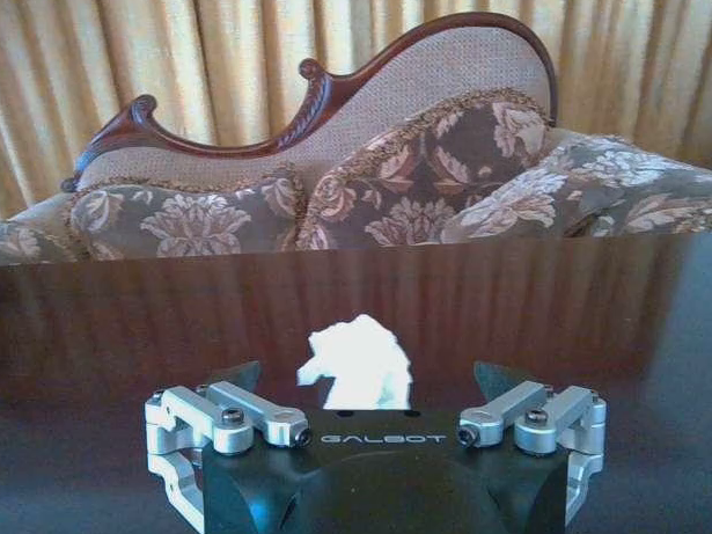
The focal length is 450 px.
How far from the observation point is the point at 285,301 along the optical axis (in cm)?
34.3

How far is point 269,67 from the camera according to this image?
1.925 m

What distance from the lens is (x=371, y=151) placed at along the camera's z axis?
132.5cm

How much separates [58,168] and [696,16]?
2.876 m

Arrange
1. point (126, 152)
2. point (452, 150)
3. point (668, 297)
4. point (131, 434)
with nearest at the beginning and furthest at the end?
point (131, 434) < point (668, 297) < point (452, 150) < point (126, 152)

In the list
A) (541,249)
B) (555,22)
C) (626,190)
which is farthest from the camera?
(555,22)

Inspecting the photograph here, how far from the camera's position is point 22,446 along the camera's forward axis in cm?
22.1

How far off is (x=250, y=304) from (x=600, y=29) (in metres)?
2.206

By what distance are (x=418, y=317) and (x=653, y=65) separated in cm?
226.1

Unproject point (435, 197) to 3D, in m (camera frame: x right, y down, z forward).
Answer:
(0.227, -0.199, 1.296)

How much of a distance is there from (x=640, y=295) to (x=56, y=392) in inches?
15.54

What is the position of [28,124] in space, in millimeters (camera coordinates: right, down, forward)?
(-1458, -635, 1963)

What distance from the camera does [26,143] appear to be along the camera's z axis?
77.99 inches

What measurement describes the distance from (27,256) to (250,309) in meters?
1.113

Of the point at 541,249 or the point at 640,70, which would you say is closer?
the point at 541,249

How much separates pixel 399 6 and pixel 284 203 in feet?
3.533

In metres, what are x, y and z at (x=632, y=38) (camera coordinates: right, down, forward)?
(1.158, -0.956, 1.902)

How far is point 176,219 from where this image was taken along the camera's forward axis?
52.47 inches

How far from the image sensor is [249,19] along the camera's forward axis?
183.0cm

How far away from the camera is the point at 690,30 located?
193.8 centimetres

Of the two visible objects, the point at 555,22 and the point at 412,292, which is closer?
the point at 412,292

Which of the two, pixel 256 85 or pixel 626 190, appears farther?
pixel 256 85

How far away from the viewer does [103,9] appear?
71.09 inches
